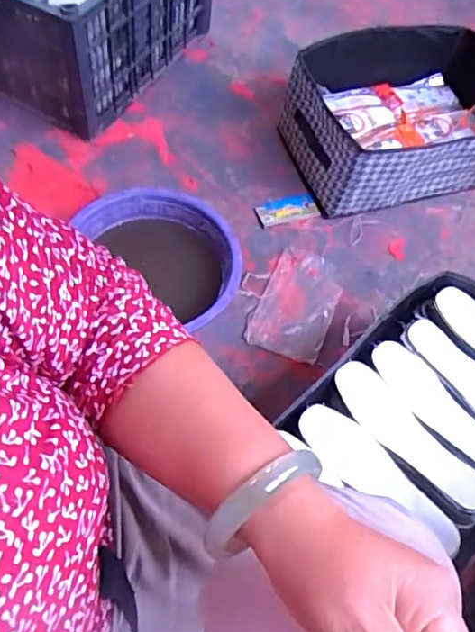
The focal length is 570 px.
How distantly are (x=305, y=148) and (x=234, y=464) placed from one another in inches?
37.22

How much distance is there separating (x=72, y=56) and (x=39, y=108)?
0.795 feet

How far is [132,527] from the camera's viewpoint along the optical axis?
42.6cm

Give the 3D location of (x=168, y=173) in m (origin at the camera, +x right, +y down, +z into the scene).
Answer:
(-0.145, -0.298, 1.184)

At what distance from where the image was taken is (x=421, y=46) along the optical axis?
1190 mm

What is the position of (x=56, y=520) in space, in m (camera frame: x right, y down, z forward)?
(-0.087, 0.099, 0.276)

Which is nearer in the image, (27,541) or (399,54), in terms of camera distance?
(27,541)

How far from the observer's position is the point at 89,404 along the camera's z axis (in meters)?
0.35

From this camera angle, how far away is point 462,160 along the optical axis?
42.20 inches

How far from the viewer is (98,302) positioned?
1.189ft

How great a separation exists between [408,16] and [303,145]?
0.81 metres

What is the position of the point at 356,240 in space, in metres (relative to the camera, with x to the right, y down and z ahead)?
(0.229, -0.145, 1.107)

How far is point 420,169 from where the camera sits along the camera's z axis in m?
1.04

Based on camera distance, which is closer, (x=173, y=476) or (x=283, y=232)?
(x=173, y=476)

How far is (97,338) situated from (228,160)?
96.1 cm

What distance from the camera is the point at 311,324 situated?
0.99m

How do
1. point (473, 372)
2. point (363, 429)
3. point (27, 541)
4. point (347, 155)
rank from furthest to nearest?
point (347, 155), point (473, 372), point (363, 429), point (27, 541)

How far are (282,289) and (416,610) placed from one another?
82.2cm

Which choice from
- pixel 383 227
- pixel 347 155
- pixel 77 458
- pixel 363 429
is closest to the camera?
pixel 77 458

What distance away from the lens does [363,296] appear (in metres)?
1.06

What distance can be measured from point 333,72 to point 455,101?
27.1 centimetres

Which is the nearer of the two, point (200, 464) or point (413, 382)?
point (200, 464)

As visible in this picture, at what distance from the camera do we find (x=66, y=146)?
1.24 m
